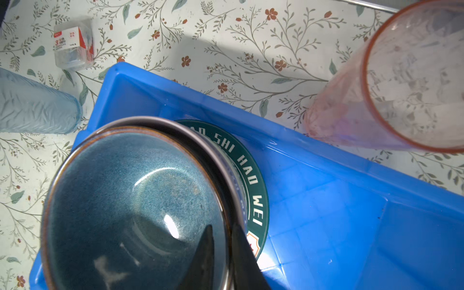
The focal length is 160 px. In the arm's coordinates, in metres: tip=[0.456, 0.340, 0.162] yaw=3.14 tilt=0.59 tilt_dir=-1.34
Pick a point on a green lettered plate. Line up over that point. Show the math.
Green lettered plate: pixel (250, 180)
Where the gripper would land: (221, 234)
Gap right in the image ~ 0.019 m
Gap up in the image ~ 0.017 m
Image right, in the arm's axes = (cos(yaw), sin(yaw)) = (cos(3.14), sin(3.14)) = (-1.000, 0.002)
Image up, in the arm's axes = (-sin(yaw), cos(yaw)) = (-0.002, -1.000)
Move = gap right * image right + gap up * image up = 0.019 * (-1.000, 0.002) + 0.017 * (-0.002, -1.000) = (-0.019, -0.017) m
Goal = tip + move = (0.456, 0.340) + (-0.019, -0.017) = (0.437, 0.323) m
Length of the move = sqrt((-0.019)**2 + (-0.017)**2) = 0.025 m
Already lined up (within 0.02 m)? 0.025 >= 0.02, so no
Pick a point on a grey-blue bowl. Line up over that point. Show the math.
Grey-blue bowl: pixel (130, 195)
Where the gripper would land: (221, 234)
Gap right in the image ~ -0.097 m
Gap up in the image ~ 0.008 m
Image right, in the arm's axes = (cos(yaw), sin(yaw)) = (cos(3.14), sin(3.14)) = (-1.000, 0.002)
Image up, in the arm's axes = (-sin(yaw), cos(yaw)) = (-0.002, -1.000)
Move = gap right * image right + gap up * image up = -0.097 * (-1.000, 0.002) + 0.008 * (-0.002, -1.000) = (0.097, -0.008) m
Goal = tip + move = (0.456, 0.340) + (0.097, -0.008) = (0.553, 0.332) m
Length of the move = sqrt(0.097**2 + (-0.008)**2) = 0.097 m
Already lined up (within 0.02 m)? 0.097 >= 0.02, so no
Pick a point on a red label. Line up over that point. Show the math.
Red label: pixel (72, 43)
Where the gripper would land: (221, 234)
Gap right in the image ~ -0.261 m
Gap up in the image ~ 0.219 m
Image right, in the arm's axes = (cos(yaw), sin(yaw)) = (cos(3.14), sin(3.14)) = (-1.000, 0.002)
Image up, in the arm's axes = (-sin(yaw), cos(yaw)) = (-0.002, -1.000)
Move = gap right * image right + gap up * image up = -0.261 * (-1.000, 0.002) + 0.219 * (-0.002, -1.000) = (0.261, -0.220) m
Goal = tip + move = (0.456, 0.340) + (0.261, -0.220) = (0.717, 0.120) m
Length of the move = sqrt(0.261**2 + (-0.220)**2) = 0.341 m
Already lined up (within 0.02 m)? 0.341 >= 0.02, so no
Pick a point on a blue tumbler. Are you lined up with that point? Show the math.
Blue tumbler: pixel (38, 105)
Where the gripper would land: (221, 234)
Gap right in the image ~ -0.266 m
Gap up in the image ~ 0.112 m
Image right, in the arm's axes = (cos(yaw), sin(yaw)) = (cos(3.14), sin(3.14)) = (-1.000, 0.002)
Image up, in the arm's axes = (-sin(yaw), cos(yaw)) = (-0.002, -1.000)
Move = gap right * image right + gap up * image up = -0.266 * (-1.000, 0.002) + 0.112 * (-0.002, -1.000) = (0.266, -0.113) m
Goal = tip + move = (0.456, 0.340) + (0.266, -0.113) = (0.722, 0.227) m
Length of the move = sqrt(0.266**2 + (-0.113)**2) = 0.289 m
Lined up (within 0.02 m)? 0.289 >= 0.02, so no
